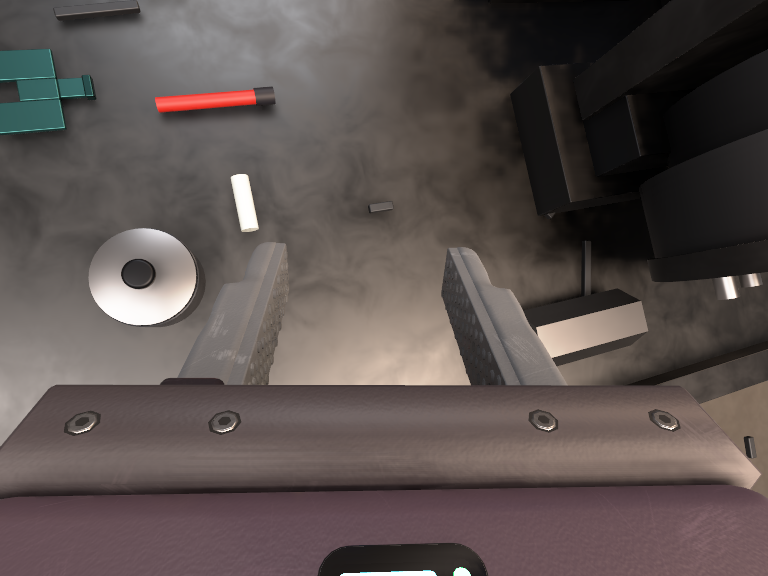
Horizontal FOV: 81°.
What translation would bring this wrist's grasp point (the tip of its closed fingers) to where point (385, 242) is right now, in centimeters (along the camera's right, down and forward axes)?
(0.8, -5.8, 47.0)

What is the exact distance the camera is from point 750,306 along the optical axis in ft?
2.621

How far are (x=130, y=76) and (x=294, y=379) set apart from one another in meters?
0.438

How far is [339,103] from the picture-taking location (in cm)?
63.5

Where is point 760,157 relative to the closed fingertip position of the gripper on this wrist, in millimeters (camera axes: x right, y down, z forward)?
(361, -116, 258)

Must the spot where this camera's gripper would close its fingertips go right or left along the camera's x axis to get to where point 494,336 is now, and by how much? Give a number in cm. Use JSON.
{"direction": "right", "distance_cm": 3.5}

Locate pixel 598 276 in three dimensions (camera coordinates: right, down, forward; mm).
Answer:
(345, -19, 721)

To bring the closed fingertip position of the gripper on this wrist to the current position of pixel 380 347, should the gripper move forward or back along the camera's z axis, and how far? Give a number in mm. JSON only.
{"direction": "forward", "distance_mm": 454}

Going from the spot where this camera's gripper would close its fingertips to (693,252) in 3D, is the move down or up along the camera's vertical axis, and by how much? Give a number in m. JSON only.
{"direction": "up", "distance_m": 0.033}

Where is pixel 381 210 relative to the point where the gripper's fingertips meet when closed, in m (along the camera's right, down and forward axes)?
(0.003, -0.101, 0.461)

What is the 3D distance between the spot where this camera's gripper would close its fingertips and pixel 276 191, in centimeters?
47.4

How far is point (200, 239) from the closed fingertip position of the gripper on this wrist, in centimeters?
46.9

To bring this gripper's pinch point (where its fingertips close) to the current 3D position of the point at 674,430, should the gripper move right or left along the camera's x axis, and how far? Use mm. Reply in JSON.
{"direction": "right", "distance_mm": 53}

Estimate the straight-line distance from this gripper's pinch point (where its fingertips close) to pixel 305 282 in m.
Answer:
0.447

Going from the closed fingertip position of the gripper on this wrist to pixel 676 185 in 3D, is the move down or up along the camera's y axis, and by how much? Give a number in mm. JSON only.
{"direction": "up", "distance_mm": 110}

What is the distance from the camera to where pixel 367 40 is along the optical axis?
655mm

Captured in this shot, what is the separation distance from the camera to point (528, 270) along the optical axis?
27.12 inches

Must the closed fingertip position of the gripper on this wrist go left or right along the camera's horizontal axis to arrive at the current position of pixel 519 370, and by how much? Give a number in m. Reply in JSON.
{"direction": "right", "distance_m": 0.037}

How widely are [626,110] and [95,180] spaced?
66.6 cm

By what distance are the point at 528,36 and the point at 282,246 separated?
0.748m
